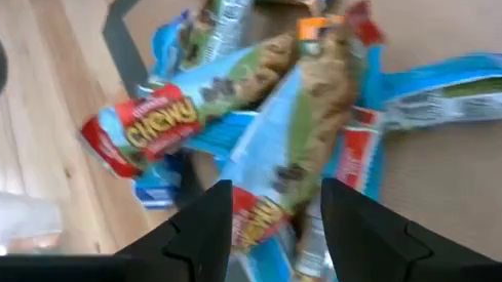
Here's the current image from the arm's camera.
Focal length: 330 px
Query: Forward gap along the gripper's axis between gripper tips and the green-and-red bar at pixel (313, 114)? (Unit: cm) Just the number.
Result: 2.5
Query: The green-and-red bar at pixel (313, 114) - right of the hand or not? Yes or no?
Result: yes
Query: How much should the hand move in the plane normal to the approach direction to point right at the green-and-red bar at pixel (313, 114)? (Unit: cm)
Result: right: 1.4, then up: 2.1
